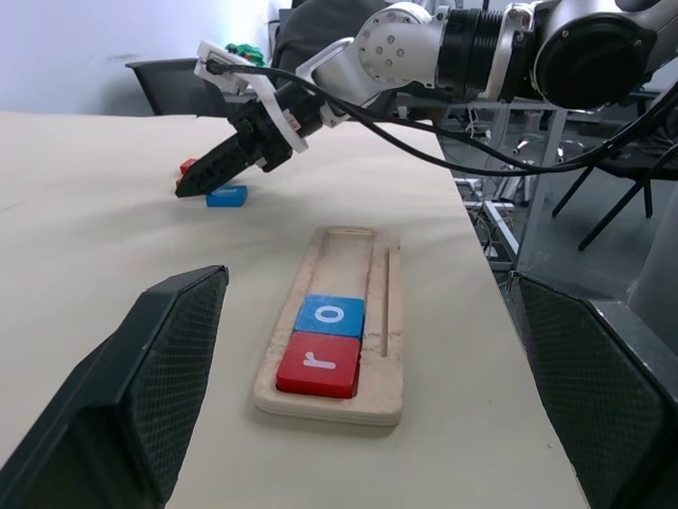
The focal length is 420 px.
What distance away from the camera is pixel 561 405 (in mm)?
77

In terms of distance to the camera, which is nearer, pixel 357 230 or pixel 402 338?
pixel 402 338

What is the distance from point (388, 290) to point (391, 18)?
0.662ft

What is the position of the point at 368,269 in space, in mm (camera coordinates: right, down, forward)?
(19, 8, 261)

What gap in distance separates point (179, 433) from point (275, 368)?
0.355ft

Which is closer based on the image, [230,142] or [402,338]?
[402,338]

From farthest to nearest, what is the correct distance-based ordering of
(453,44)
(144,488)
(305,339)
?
(453,44) → (305,339) → (144,488)

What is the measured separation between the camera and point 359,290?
24.1 cm

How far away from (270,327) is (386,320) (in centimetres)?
6.0

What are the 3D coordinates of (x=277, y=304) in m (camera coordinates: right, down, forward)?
(-0.034, 0.027, 0.234)

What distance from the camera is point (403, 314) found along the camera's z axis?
0.23 m

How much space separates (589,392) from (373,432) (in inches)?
4.21

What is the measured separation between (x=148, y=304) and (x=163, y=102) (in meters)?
1.10

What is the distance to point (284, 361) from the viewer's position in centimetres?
17.5

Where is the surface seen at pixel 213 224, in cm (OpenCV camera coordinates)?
(-9.9, -2.6, 33.3)

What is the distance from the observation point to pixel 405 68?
0.31 meters

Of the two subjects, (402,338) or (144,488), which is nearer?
(144,488)

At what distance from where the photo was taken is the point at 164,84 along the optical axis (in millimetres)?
1043

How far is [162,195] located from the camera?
0.39 metres

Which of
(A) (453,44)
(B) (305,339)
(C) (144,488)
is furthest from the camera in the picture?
(A) (453,44)

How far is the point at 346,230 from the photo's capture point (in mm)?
305

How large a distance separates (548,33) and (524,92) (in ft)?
0.15

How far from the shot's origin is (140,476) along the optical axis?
0.06 m
